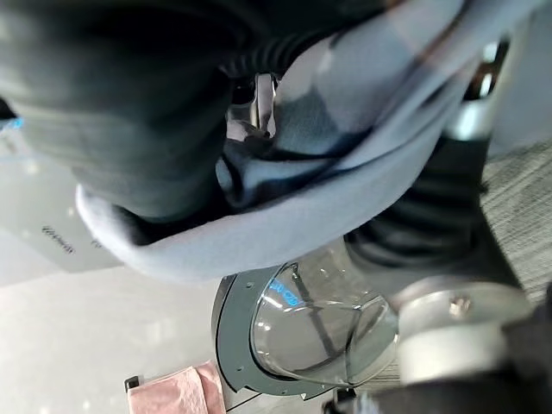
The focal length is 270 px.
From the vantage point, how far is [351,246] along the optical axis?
14.3cm

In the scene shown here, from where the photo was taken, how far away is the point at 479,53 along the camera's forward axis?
77mm

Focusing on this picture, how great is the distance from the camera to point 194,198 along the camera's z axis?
73 millimetres

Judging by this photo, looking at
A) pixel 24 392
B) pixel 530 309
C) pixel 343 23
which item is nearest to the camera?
pixel 343 23

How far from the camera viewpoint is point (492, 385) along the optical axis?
3.79 inches

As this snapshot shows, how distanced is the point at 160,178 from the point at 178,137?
0.012m

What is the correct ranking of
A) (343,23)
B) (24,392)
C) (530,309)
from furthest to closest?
(24,392), (530,309), (343,23)

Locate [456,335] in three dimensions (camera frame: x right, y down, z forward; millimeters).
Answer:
(79, 47, 111)

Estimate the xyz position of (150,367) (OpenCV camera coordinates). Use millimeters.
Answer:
(-440, 583, 1071)

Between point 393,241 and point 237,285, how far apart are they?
0.278m

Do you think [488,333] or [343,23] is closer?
[343,23]

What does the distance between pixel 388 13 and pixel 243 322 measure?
15.60 inches

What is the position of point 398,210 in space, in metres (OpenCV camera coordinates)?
(0.060, -0.004, 0.120)

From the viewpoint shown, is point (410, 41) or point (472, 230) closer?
point (410, 41)

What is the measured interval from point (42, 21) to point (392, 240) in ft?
0.440

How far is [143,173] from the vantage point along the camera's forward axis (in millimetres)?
62

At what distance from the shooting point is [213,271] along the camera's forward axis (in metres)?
0.084

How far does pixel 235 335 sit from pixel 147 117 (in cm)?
40.9

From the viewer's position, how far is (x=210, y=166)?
0.070m

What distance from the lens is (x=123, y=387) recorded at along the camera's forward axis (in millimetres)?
1025

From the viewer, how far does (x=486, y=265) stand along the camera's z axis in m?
0.119

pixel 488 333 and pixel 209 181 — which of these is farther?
pixel 488 333

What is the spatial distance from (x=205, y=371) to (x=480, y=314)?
115.6 cm
